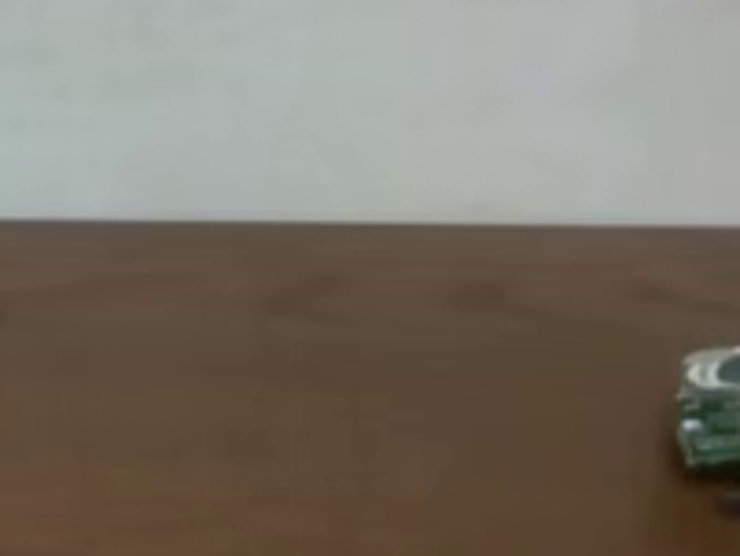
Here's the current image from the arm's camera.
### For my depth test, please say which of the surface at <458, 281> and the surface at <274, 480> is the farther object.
the surface at <458, 281>

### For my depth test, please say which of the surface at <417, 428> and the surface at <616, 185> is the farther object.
the surface at <616, 185>

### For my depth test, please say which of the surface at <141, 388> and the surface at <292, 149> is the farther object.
the surface at <292, 149>

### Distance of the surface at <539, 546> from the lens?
39.1 centimeters

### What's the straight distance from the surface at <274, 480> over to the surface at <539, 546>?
9.0 centimeters

